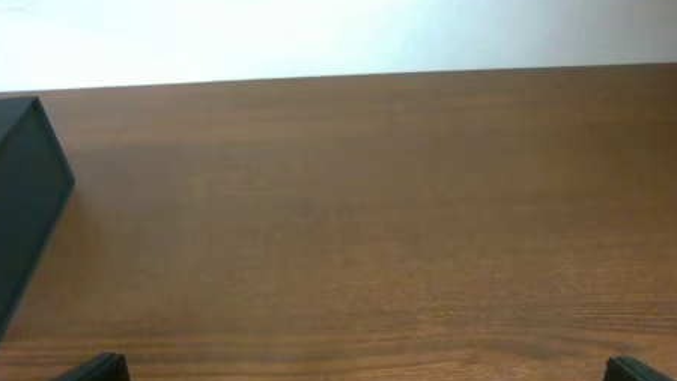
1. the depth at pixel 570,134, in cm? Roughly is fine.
Approximately 48 cm.
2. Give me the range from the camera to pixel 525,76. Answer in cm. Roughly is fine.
Close to 59 cm.
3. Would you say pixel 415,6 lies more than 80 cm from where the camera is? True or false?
False.
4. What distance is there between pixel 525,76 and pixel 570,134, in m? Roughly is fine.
~0.15 m
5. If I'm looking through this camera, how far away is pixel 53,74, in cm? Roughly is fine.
Its depth is about 61 cm.
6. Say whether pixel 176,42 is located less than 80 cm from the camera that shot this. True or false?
True.
